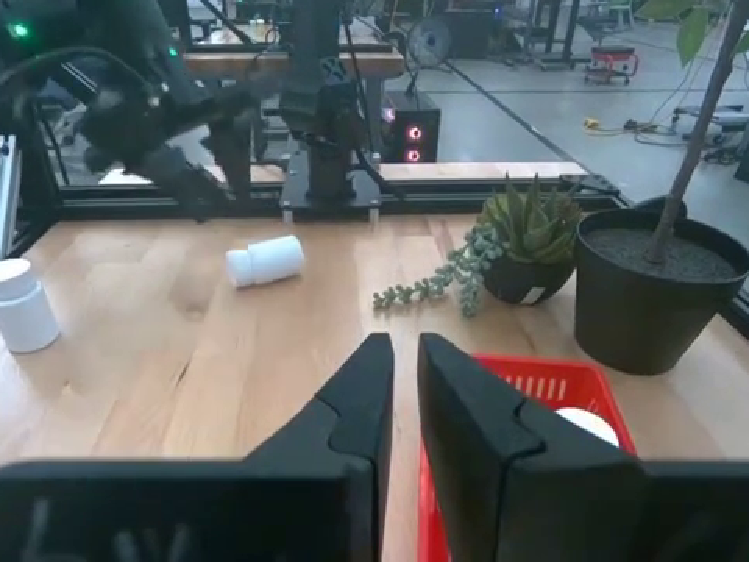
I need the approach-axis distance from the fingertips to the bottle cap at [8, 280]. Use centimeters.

26.8 cm

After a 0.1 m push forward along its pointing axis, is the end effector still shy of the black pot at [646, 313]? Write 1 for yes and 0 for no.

1

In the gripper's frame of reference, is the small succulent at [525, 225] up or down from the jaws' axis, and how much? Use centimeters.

5.2 cm down

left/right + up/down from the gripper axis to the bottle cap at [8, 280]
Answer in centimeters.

28.3 cm to the left, 8.1 cm down

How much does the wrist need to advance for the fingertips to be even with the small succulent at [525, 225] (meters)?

0.324 m

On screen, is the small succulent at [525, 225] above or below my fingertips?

Above

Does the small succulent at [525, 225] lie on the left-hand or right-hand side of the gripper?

Right

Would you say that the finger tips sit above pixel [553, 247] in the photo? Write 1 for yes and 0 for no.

0

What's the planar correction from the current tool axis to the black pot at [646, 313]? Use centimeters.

19.5 cm to the right, 9.4 cm down

